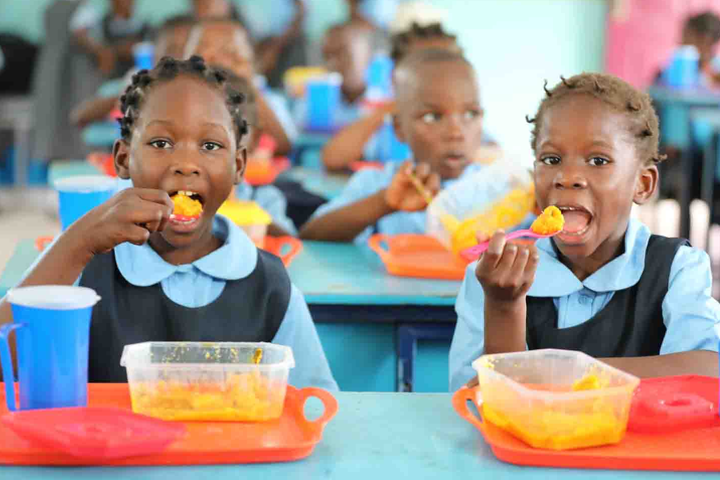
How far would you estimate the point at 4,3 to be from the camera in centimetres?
712

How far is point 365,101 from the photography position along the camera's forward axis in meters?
4.94

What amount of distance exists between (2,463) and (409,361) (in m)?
1.08

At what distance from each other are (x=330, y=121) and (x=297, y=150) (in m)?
0.22

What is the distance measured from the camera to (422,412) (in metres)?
1.27

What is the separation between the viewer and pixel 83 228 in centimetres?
141

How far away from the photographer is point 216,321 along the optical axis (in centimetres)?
163

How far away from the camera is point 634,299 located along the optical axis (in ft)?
5.29

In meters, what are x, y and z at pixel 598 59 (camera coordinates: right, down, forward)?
(1.69, -1.28, 7.91)

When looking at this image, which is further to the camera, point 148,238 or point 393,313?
point 393,313

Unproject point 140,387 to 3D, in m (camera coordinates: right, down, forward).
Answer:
(-0.24, 0.16, 1.20)

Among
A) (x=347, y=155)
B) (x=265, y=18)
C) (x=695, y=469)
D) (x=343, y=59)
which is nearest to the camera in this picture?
(x=695, y=469)

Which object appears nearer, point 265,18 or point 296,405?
point 296,405

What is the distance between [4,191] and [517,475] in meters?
6.41

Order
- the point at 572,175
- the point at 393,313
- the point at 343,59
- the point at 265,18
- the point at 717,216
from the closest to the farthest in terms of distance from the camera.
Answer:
1. the point at 572,175
2. the point at 393,313
3. the point at 717,216
4. the point at 343,59
5. the point at 265,18

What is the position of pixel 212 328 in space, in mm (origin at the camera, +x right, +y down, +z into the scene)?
(-215, 129, 1629)

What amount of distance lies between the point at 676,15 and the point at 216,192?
665cm

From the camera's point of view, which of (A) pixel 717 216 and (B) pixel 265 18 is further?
(B) pixel 265 18

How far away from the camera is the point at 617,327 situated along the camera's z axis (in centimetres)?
160

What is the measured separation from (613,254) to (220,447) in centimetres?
79

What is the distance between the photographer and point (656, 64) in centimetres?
777

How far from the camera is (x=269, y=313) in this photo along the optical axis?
1.66 m

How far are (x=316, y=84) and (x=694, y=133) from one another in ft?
6.13
